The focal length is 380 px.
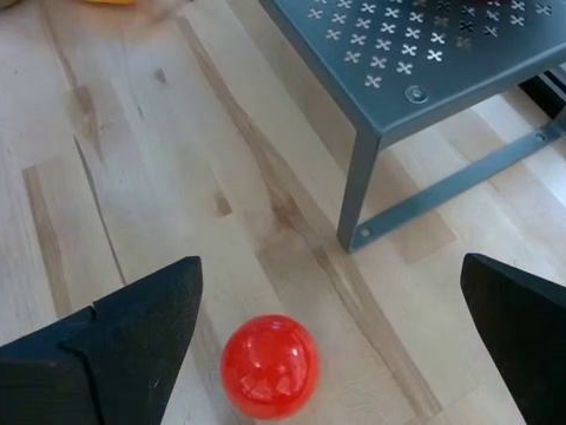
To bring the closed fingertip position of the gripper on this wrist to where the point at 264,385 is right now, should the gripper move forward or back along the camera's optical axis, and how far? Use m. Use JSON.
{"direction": "forward", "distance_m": 0.084}

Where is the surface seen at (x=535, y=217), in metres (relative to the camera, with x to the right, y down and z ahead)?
(0.185, 0.004, 0.270)

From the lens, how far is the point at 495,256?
25.9 centimetres

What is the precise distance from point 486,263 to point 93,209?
27.2 centimetres

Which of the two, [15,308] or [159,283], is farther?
[15,308]

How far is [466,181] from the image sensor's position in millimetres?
286

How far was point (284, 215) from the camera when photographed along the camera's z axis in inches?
11.02

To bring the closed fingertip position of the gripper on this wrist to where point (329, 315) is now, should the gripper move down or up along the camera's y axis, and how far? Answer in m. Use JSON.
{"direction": "down", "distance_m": 0.048}

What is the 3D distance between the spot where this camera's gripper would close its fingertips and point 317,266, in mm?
155

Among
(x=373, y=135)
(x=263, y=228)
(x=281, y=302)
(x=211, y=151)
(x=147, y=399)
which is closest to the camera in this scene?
(x=147, y=399)

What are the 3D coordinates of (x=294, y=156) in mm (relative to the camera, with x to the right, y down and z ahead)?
(9, -44, 302)

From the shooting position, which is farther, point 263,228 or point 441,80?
point 263,228

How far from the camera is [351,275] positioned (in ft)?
0.846

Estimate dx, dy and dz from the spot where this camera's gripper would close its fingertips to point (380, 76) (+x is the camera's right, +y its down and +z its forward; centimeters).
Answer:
(2.3, -7.4, 4.8)

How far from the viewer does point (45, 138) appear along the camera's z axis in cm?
32.0

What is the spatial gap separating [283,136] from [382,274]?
134 mm

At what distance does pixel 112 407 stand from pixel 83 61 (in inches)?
14.56

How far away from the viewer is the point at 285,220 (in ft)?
0.912

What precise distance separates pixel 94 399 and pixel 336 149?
264mm

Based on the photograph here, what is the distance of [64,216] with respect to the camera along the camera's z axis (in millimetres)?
287

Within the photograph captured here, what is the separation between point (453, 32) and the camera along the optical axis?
166mm

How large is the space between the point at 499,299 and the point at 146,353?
0.258 feet

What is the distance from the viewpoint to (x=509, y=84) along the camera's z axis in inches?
6.36

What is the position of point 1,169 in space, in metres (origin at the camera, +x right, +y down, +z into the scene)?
(-0.218, -0.033, 0.308)

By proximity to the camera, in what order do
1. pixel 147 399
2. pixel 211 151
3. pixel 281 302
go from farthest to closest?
pixel 211 151 → pixel 281 302 → pixel 147 399

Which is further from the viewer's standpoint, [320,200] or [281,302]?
[320,200]

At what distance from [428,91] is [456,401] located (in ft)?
0.590
